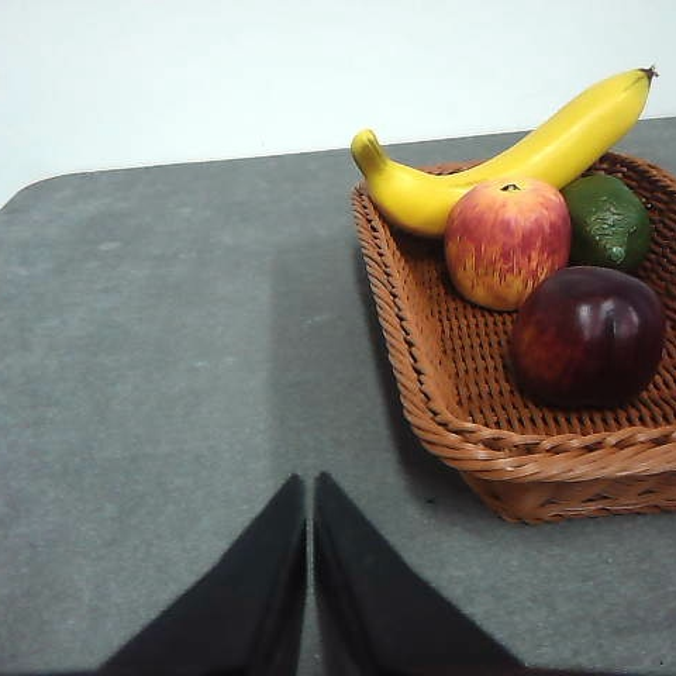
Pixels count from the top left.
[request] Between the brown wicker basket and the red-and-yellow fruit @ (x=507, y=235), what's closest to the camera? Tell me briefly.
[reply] The brown wicker basket, I think.
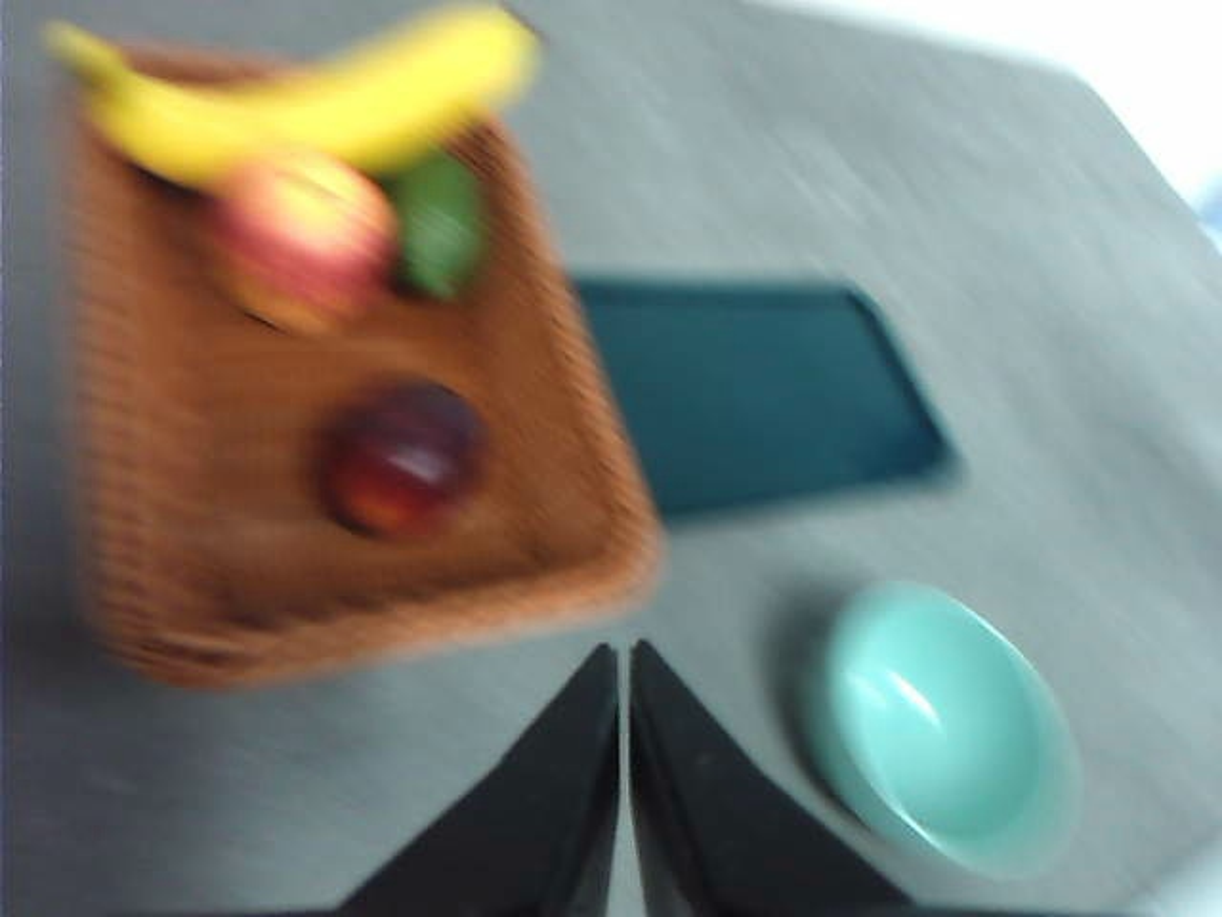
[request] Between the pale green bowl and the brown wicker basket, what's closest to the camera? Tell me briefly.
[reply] The brown wicker basket, I think.
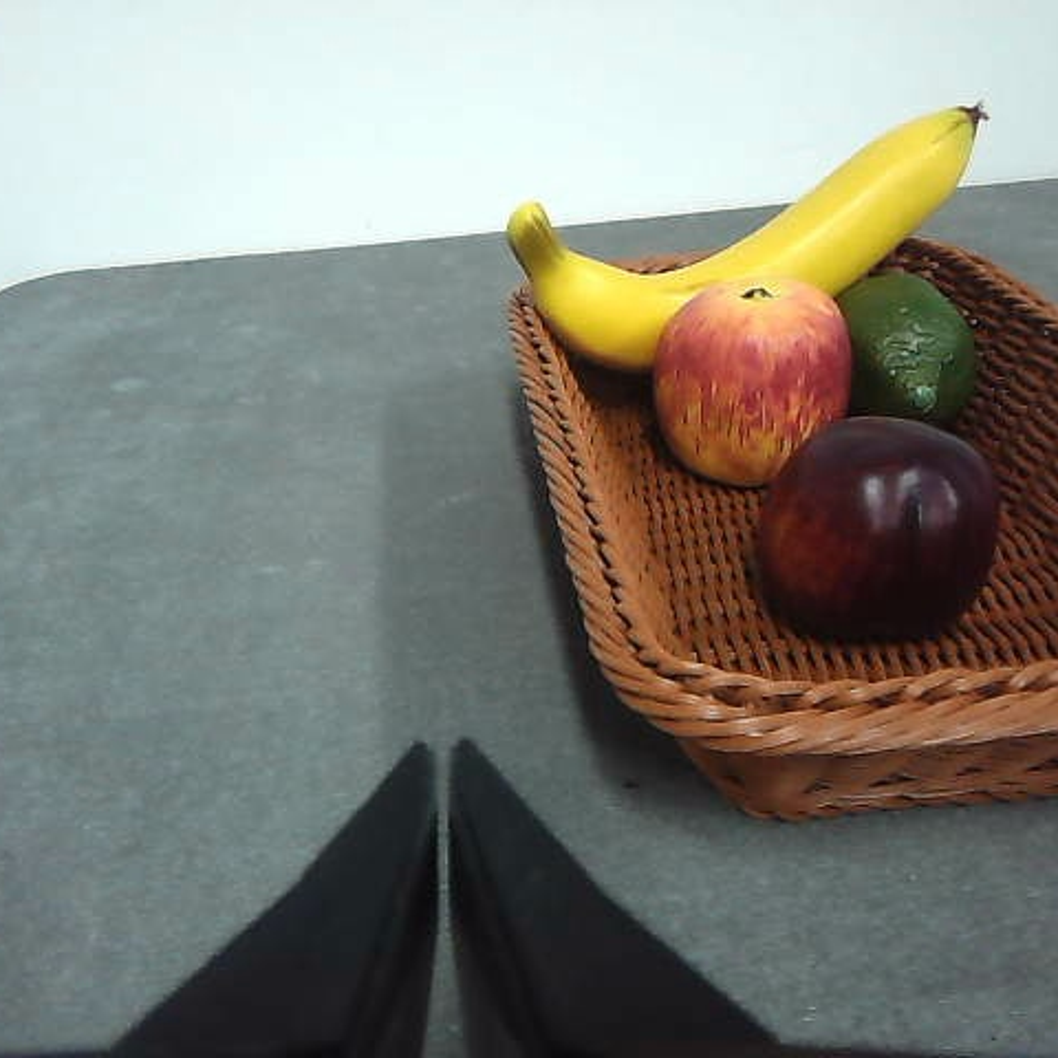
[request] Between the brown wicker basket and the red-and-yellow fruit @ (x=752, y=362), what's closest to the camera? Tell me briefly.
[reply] The brown wicker basket, I think.
